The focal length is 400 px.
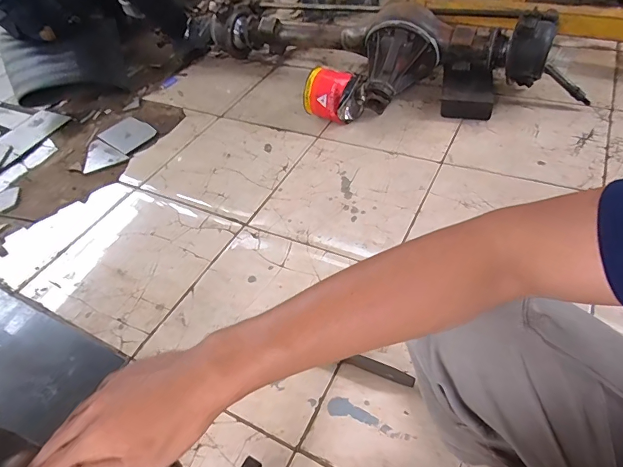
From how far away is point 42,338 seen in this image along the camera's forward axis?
0.944 metres

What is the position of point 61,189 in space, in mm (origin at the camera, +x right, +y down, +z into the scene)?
(-775, -138, 1317)

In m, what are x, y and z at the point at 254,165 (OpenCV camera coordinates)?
(-0.173, -0.209, 1.247)

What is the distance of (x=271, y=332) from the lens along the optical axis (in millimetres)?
292

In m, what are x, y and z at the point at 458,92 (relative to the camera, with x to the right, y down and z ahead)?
(0.454, -0.438, 1.205)

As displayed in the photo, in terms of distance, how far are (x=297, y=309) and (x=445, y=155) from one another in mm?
977

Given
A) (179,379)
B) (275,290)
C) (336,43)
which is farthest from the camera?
(336,43)

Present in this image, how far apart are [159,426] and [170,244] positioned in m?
0.826

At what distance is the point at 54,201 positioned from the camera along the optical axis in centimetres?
127.7

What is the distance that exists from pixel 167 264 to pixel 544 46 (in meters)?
1.192

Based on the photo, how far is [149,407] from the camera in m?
0.292

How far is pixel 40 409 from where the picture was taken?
0.822 metres

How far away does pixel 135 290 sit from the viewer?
3.245 feet

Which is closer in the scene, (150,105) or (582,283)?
(582,283)

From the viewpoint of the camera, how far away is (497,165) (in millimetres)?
1073

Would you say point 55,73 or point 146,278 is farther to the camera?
point 55,73

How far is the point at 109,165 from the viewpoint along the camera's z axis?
1368 millimetres

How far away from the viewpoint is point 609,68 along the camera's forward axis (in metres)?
1.284

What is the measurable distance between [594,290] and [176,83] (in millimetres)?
1728

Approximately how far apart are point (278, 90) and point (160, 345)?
1.033m

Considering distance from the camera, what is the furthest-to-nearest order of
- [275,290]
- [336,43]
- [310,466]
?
[336,43], [275,290], [310,466]

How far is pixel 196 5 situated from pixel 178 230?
1.610 m
